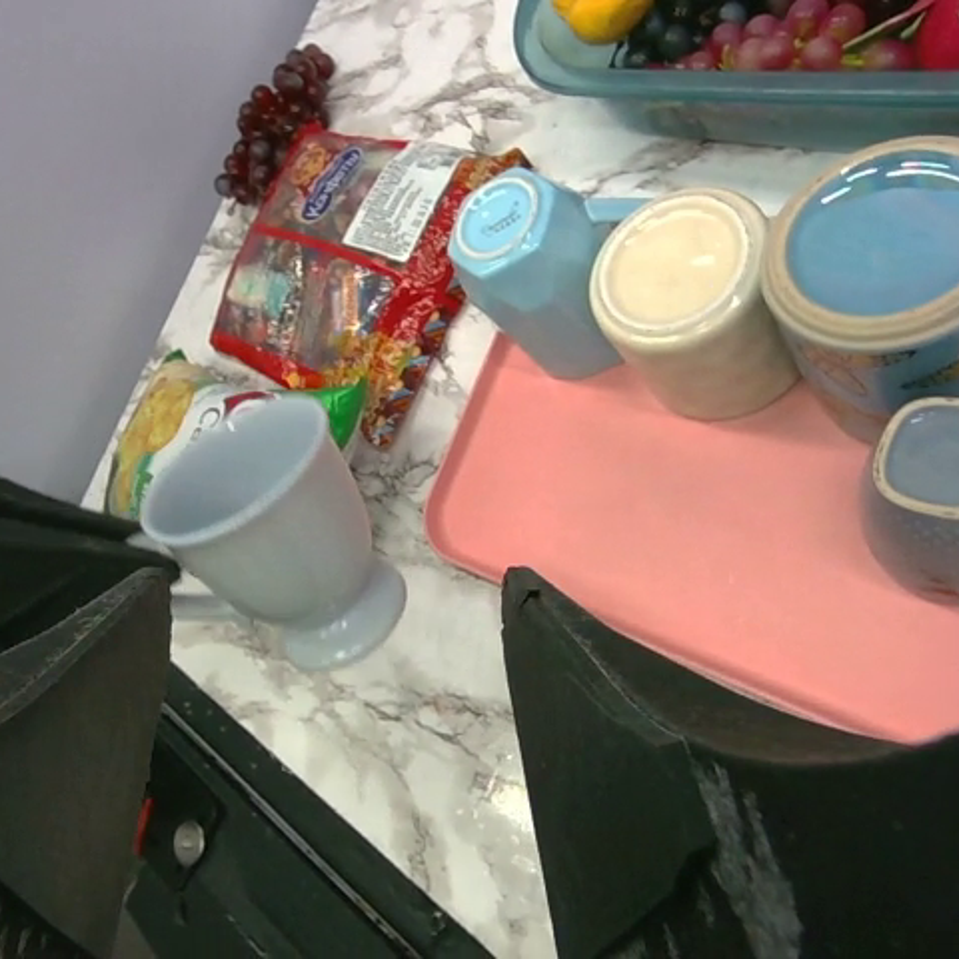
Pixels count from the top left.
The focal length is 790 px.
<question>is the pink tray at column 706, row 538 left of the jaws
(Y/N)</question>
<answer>N</answer>
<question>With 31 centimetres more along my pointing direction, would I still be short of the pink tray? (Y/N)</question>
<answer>N</answer>
